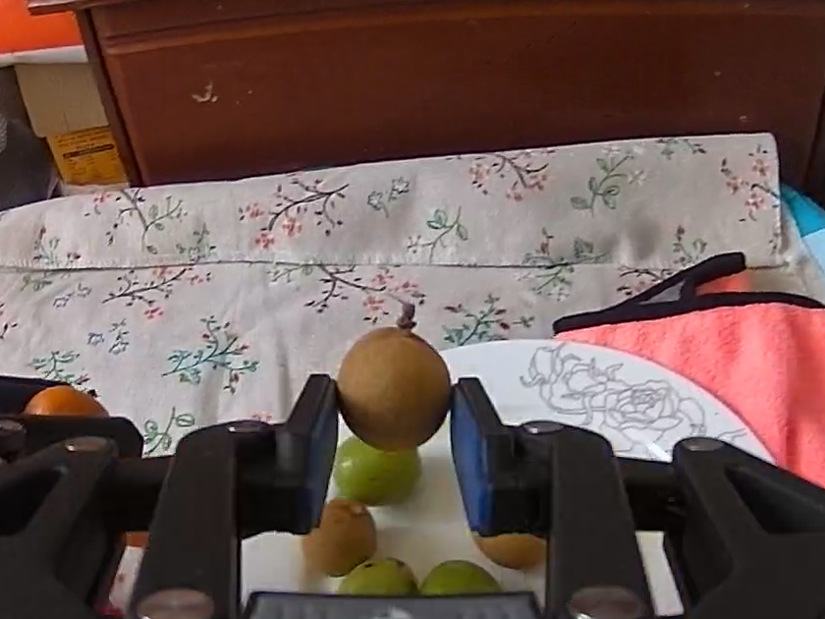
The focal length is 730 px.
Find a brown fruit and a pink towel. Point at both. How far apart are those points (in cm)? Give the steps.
Brown fruit: at (391, 378), depth ≈ 13.3 cm
Pink towel: at (784, 361), depth ≈ 25.7 cm
Gap across the image ≈ 15.9 cm
Depth gap = 25.7 - 13.3 = 12.4 cm
Total distance = √(gap across the image² + depth gap²) = √(15.9² + 12.4²) = 20.2 cm
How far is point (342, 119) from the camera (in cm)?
41.1
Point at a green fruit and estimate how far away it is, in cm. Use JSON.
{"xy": [386, 578], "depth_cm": 21.2}
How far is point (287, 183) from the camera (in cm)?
40.0
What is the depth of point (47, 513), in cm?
6.9
